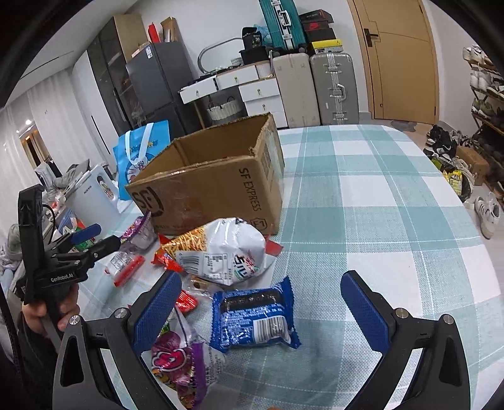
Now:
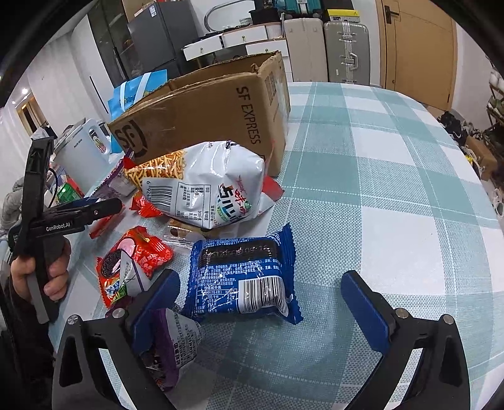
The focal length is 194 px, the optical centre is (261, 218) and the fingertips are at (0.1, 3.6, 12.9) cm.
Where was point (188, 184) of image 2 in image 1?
[210, 254]
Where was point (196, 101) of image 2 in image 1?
[206, 178]
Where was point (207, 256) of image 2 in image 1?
[227, 304]
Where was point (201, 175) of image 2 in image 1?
[219, 246]
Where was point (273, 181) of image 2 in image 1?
[273, 243]
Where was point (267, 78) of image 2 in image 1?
[262, 155]
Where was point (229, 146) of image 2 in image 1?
[238, 223]
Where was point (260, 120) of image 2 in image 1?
[260, 193]
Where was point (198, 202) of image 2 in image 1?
[219, 266]
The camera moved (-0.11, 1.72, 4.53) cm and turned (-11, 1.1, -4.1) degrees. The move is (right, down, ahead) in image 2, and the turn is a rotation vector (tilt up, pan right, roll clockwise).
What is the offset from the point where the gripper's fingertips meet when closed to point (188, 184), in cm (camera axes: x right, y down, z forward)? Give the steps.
Match in image 1: (210, 254)
Lens distortion: too large to triangulate
Estimated depth ≈ 11.1 cm
Right of the camera ≈ -4.4 cm
Down from the camera ≈ -2.0 cm
From the fingertips = (right, down, depth) − fingertips = (-4.4, -2.0, 11.1) − (0.1, 3.6, 12.9) = (-4.5, -5.6, -1.8) cm
Between the fingers? no
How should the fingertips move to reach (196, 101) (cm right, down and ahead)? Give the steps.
Match in image 1: (206, 178)
Lens distortion: too large to triangulate
Estimated depth ≈ 14.0 cm
Right of the camera ≈ -5.6 cm
Down from the camera ≈ -10.2 cm
From the fingertips = (right, down, depth) − fingertips = (-5.6, -10.2, 14.0) − (0.1, 3.6, 12.9) = (-5.7, -13.8, 1.1) cm
Between the fingers? no
